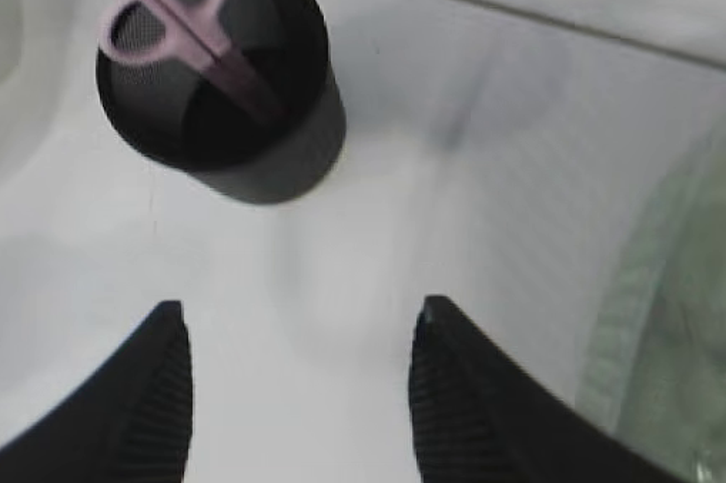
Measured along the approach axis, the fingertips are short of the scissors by 15.9cm.
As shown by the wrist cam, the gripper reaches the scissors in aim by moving up.
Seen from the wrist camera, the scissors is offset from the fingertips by 3.5cm to the left.
